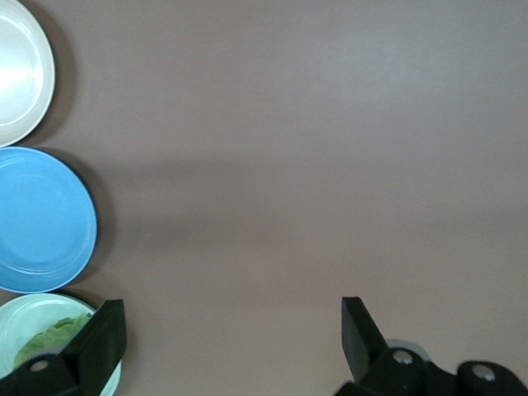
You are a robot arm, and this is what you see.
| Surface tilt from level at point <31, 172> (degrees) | 8 deg |
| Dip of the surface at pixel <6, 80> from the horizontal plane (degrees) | 1 deg |
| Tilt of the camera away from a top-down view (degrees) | 13 deg |
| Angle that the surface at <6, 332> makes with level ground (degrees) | 15 deg |
